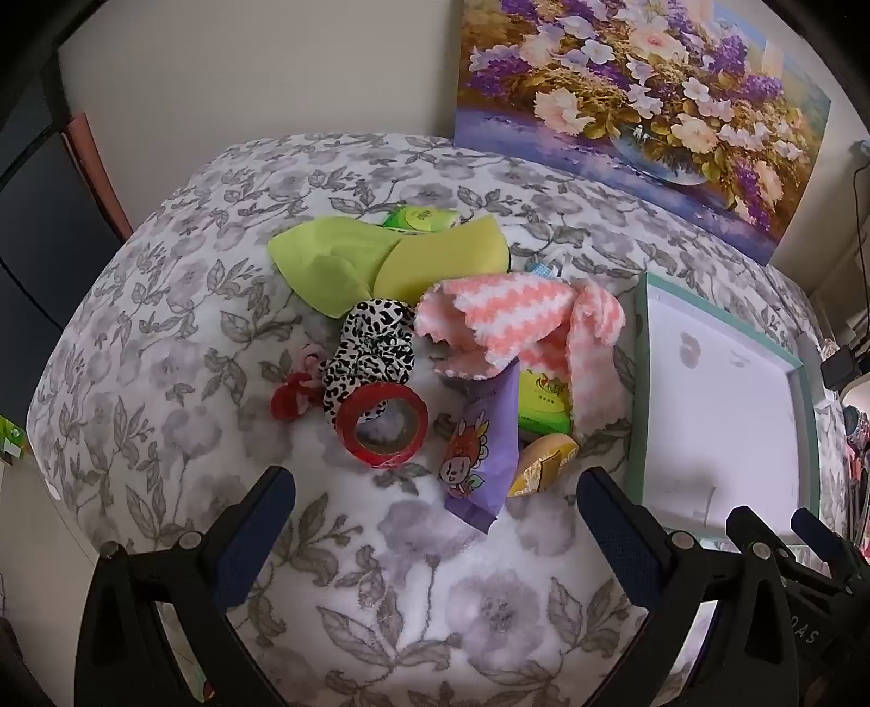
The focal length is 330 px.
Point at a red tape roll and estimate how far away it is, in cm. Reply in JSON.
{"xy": [367, 396], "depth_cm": 19.7}
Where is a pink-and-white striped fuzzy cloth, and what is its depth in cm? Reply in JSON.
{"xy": [563, 330], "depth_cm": 20.1}
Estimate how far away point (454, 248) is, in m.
0.225
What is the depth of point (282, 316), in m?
0.272
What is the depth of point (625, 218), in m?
0.358
